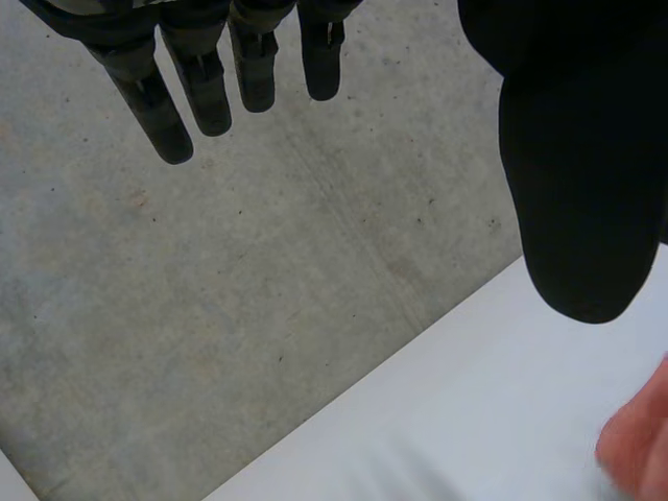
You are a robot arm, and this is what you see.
- How much distance lies between pixel (427, 162) and pixel (452, 431), point to point?
a: 77.4 centimetres
b: 14.6 centimetres
c: 44.4 centimetres
d: 25.5 centimetres
- c: 44.4 centimetres
- closest to cam between pixel (452, 431) and pixel (427, 162)?
a: pixel (452, 431)
b: pixel (427, 162)
- a: pixel (452, 431)
- So is pixel (428, 477) further from the camera than 70 centimetres, would you say?
a: Yes
b: No
- b: No
